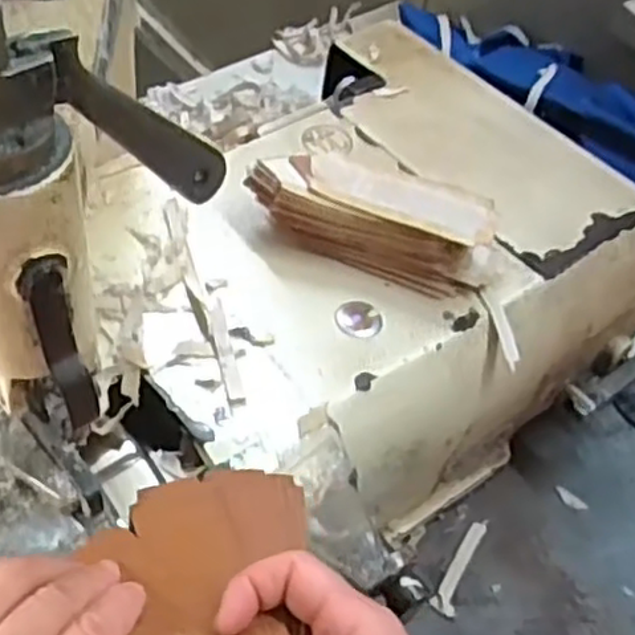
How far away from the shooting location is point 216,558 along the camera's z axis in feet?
1.124

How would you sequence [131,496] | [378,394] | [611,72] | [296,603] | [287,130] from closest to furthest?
[296,603] → [131,496] → [378,394] → [287,130] → [611,72]

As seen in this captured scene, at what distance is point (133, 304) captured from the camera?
425 mm

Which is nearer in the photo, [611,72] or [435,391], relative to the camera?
[435,391]

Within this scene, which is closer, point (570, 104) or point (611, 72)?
point (570, 104)

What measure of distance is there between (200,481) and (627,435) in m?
0.342

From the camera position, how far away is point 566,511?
0.544 metres

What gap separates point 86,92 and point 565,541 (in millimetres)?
409

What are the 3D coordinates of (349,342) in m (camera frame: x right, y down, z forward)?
(0.015, 0.014, 0.434)

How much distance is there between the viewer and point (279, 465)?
38.7 centimetres

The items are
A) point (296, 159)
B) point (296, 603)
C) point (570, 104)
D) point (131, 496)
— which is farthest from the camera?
point (570, 104)

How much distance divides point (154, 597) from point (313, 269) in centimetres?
20.9

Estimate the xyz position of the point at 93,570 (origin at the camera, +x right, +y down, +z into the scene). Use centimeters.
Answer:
(-8.9, 10.0, 31.6)

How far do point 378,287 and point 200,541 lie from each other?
179mm

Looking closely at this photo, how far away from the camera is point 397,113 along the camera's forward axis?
561mm

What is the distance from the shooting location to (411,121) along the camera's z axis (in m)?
0.559

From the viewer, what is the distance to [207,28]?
44.46 inches

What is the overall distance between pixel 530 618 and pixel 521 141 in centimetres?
29.3

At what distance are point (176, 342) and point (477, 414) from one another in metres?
0.171

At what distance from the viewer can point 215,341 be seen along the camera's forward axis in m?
0.417

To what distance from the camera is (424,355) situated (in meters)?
0.437

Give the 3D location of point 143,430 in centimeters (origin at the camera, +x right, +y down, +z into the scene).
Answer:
(-8.5, 5.5, 40.1)

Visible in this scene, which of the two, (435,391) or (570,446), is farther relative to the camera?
(570,446)
